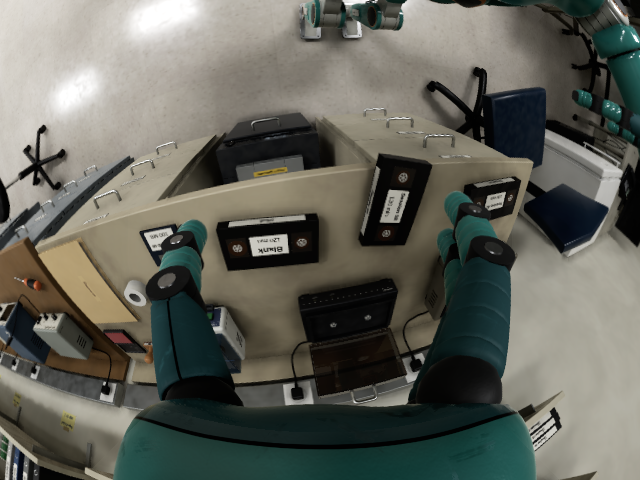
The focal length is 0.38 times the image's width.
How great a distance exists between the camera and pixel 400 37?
926mm

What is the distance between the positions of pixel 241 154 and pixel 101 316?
0.699 metres

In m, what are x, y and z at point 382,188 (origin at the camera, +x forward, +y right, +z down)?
(0.417, 0.111, -0.091)

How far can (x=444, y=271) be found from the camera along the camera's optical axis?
108 millimetres

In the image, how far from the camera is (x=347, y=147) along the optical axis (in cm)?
67.0

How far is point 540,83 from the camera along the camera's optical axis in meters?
1.077

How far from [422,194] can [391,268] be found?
0.217 m

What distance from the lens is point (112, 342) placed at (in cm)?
59.2

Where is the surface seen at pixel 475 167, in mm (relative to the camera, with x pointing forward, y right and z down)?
(447, 342, -159)

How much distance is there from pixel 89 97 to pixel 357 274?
1.646 meters

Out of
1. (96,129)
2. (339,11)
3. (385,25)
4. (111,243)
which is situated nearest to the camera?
(111,243)

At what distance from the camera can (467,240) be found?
0.080 metres

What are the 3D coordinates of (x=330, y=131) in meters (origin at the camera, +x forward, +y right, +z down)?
(0.856, 0.039, -0.406)

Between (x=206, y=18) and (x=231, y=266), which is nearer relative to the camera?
(x=231, y=266)

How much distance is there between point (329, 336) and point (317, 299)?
0.465ft

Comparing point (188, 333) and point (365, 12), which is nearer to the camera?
point (188, 333)

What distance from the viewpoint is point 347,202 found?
452mm

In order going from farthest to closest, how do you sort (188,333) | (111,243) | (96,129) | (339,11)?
1. (96,129)
2. (339,11)
3. (111,243)
4. (188,333)

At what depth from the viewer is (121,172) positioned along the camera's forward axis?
79.4cm

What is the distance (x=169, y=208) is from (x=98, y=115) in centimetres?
124.6

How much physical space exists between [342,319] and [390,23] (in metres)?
0.934

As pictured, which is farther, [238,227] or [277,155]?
[277,155]

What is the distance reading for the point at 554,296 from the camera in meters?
0.777
